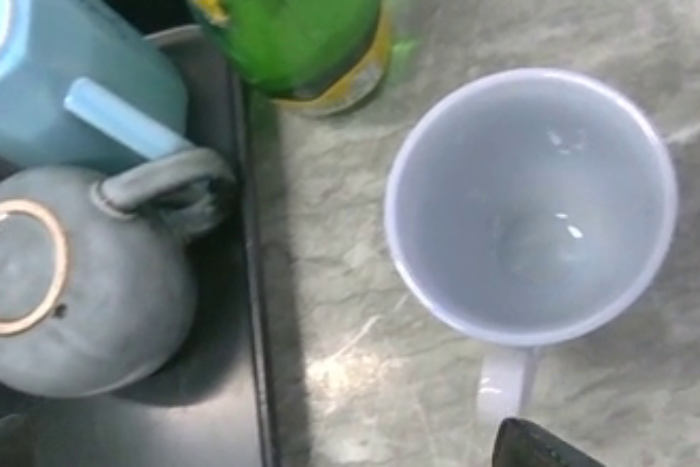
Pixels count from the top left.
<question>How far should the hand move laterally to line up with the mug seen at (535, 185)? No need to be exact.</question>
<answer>Roughly 4 inches to the right.</answer>
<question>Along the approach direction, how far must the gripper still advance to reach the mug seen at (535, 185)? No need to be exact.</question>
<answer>6 inches forward.</answer>
